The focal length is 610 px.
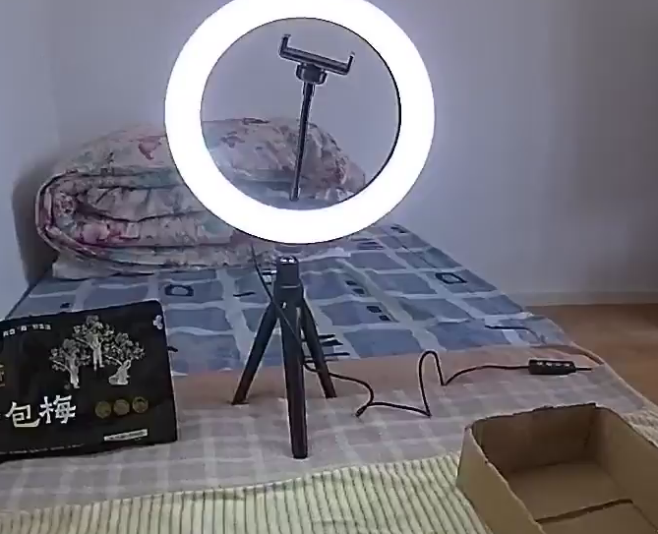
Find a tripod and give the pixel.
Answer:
(299,124)

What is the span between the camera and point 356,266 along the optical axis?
1.40 meters

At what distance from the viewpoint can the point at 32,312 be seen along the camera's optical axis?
1.10 m

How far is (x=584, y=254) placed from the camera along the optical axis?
2.12 metres

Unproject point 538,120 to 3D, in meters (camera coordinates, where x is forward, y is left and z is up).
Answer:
(1.955, -0.716, 0.518)

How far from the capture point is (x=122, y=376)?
59.1 cm

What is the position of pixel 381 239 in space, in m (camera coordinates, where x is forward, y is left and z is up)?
(1.681, -0.144, 0.078)

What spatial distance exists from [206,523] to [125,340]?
8.43 inches

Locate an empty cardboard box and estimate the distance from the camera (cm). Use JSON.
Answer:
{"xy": [604, 517], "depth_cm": 48.0}

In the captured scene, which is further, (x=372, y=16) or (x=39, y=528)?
(x=372, y=16)

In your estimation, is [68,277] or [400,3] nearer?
[68,277]

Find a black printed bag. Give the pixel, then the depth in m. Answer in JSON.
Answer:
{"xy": [60, 380], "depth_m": 0.569}

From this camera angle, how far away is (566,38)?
189.1cm

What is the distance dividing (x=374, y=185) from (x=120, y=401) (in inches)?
13.37

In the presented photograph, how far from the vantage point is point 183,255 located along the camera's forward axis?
1.33 metres

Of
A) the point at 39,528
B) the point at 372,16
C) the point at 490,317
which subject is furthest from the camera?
the point at 490,317

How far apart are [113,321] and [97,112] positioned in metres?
1.27

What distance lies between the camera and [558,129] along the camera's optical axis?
1977 millimetres

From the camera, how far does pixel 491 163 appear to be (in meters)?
1.96

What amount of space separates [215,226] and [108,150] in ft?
0.96
